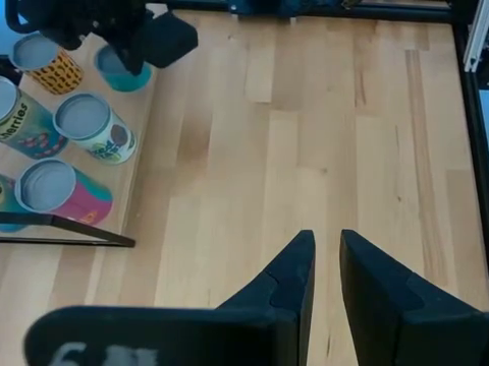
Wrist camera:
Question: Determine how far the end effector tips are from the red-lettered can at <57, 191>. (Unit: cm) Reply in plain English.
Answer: The separation between the fingertips and the red-lettered can at <57, 191> measures 37.3 centimetres.

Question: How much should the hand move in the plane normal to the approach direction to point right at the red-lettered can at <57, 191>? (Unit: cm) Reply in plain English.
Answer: Aligning the claw with the red-lettered can at <57, 191> in the tool frame takes 27.4 centimetres left and 7.4 centimetres down.

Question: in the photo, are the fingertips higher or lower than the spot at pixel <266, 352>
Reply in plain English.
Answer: In the photo, the fingertips appear higher than the spot at pixel <266, 352>.

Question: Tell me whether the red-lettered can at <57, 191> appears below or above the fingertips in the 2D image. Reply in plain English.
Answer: In the 2D image, the red-lettered can at <57, 191> is above the fingertips.

